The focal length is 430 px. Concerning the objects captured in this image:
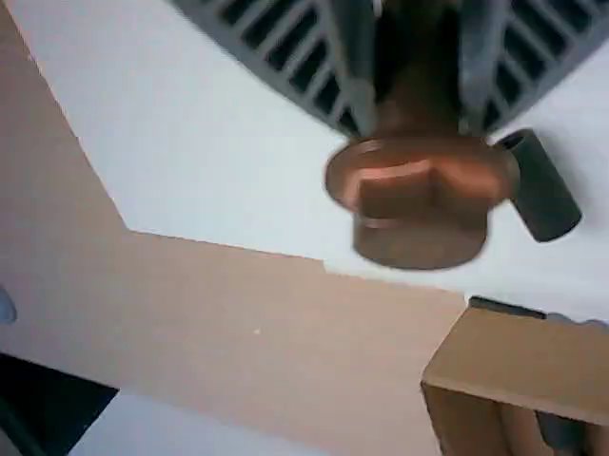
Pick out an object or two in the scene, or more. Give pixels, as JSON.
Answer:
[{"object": "bolt", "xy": [419, 199]}]

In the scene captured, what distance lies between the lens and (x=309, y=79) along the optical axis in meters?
0.082
